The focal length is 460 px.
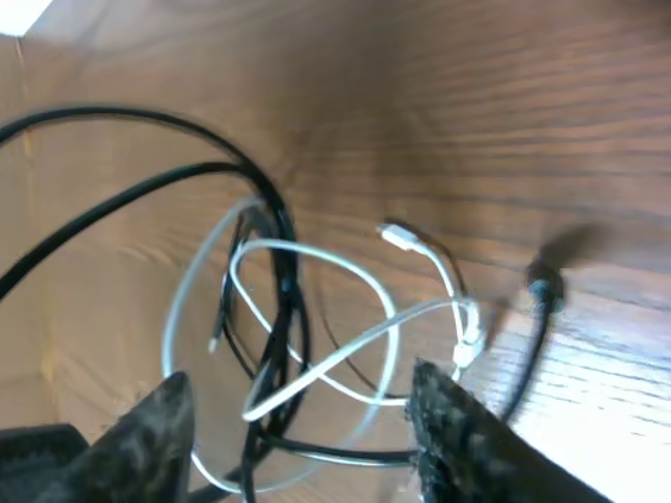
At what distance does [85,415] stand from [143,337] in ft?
0.987

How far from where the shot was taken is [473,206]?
0.735ft

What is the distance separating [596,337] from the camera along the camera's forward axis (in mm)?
196

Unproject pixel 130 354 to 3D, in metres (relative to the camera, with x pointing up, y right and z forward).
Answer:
(-0.125, -0.249, 0.529)

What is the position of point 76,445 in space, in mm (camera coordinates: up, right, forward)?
(-61, -81, 134)

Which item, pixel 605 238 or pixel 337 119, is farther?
pixel 337 119

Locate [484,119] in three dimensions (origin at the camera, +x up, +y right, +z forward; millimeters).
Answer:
(61, 68, 216)

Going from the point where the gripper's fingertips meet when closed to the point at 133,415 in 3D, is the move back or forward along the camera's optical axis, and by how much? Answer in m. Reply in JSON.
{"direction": "back", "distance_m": 0.023}

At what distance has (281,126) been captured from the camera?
307 mm

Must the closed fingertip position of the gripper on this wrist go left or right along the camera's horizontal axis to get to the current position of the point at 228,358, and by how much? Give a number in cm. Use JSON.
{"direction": "left", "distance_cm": 8.3}

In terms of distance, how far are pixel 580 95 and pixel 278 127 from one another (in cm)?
18.3

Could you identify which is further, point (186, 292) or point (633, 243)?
point (186, 292)

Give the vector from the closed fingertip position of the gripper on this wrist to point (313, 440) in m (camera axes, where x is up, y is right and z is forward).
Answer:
(-0.099, -0.006, 0.226)

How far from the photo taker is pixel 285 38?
295 mm

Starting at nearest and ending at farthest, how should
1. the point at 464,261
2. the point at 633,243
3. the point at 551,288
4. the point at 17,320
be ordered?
the point at 633,243
the point at 551,288
the point at 464,261
the point at 17,320

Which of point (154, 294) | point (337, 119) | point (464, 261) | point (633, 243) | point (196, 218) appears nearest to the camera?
point (633, 243)

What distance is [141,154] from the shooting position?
45.3 cm

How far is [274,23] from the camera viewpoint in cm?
30.1

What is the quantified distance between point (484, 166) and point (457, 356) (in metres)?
0.095

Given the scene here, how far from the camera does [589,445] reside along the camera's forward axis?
7.95 inches

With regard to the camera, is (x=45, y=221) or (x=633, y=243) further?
(x=45, y=221)

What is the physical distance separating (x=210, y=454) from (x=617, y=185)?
1.303 ft

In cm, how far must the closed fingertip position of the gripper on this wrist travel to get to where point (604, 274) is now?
15.3

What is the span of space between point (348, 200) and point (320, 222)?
27 millimetres

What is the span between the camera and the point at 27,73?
0.712 m

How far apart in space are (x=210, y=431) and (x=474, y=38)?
0.383 meters

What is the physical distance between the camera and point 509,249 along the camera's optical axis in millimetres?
215
